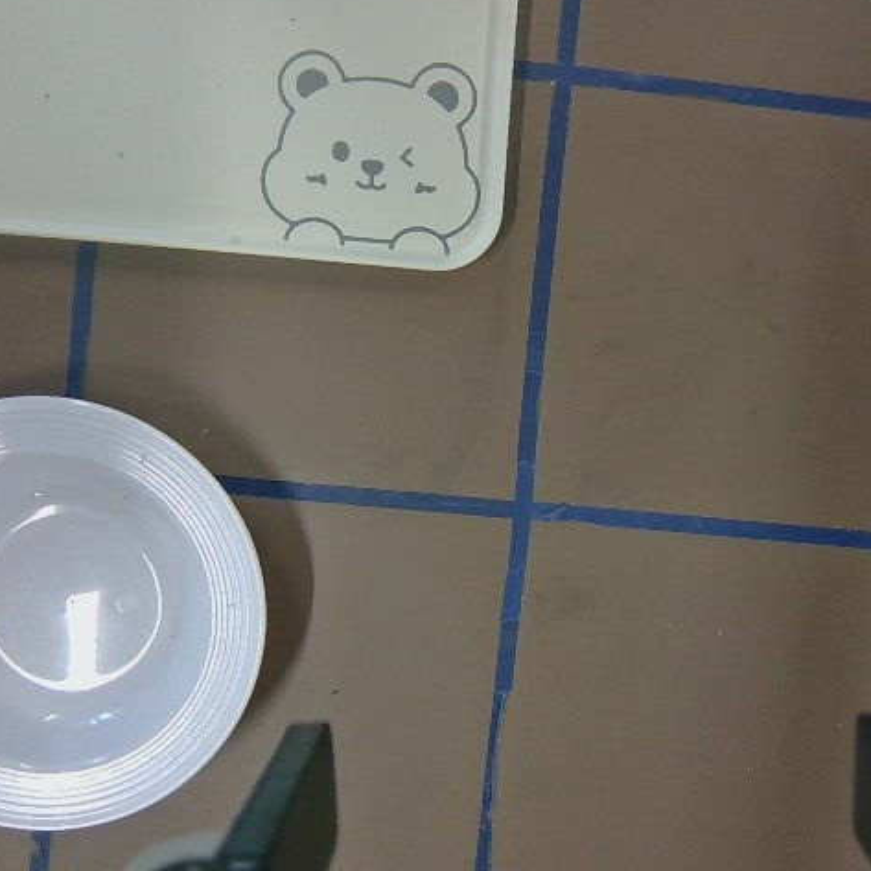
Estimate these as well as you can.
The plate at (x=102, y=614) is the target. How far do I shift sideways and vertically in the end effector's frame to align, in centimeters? Left by 24.1 cm, then down by 7.5 cm.
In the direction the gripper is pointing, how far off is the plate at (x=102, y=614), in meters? 0.295 m.
